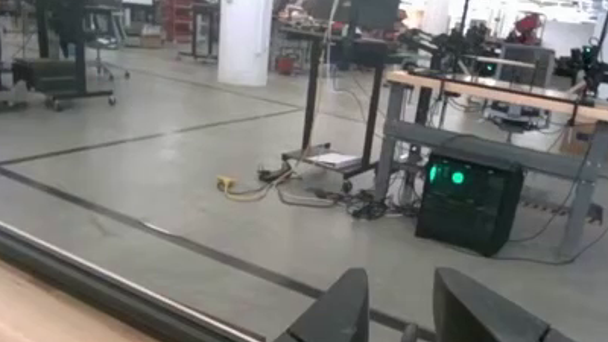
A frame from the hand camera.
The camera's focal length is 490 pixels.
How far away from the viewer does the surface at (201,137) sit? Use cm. It's roughly 415.2 centimetres from the lens.
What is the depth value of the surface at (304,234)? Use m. Somewhere near 2.629 metres.
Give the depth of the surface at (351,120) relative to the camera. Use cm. 468.6 centimetres from the camera.
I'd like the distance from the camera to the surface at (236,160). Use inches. Roughly 145.1 inches.
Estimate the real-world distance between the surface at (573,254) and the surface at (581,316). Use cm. Somewhere around 69.4 centimetres.
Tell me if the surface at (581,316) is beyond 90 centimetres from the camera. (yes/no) yes
